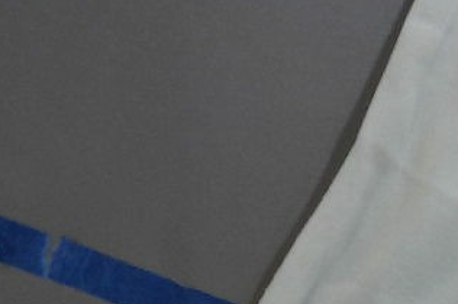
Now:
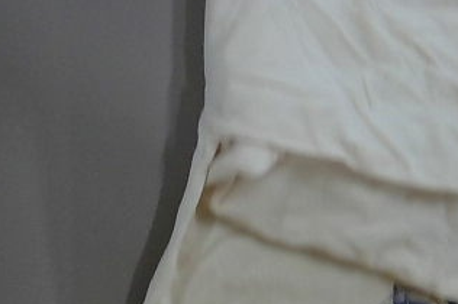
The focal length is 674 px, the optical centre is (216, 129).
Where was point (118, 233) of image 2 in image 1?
out of view
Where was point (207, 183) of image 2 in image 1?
out of view
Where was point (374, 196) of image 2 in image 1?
out of view
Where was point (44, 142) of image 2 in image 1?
out of view
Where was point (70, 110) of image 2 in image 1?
out of view
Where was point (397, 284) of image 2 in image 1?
out of view
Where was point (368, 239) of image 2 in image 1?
out of view
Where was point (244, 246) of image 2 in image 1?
out of view
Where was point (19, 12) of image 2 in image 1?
out of view
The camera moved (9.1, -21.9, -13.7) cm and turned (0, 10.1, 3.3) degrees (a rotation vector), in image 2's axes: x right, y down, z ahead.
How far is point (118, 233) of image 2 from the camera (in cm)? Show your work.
In image 1: out of view, so can't triangulate
Depth: about 32.1 cm
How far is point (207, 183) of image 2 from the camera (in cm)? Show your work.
In image 1: out of view, so can't triangulate
Depth: about 33.3 cm
